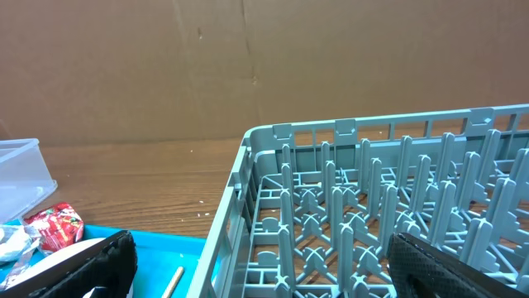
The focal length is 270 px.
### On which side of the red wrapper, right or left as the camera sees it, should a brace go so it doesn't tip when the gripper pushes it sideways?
left

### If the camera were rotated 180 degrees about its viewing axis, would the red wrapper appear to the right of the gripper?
yes

